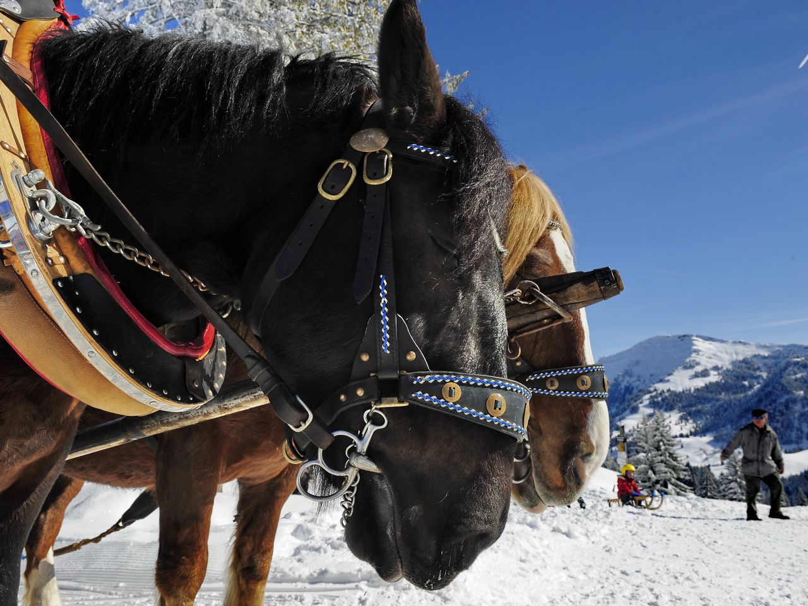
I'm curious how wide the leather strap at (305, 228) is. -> 2.9 centimeters
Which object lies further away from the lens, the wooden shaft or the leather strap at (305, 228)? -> the wooden shaft
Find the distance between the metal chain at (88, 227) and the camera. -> 106.1 centimeters
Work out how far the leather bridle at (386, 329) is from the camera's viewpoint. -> 106.8 centimeters
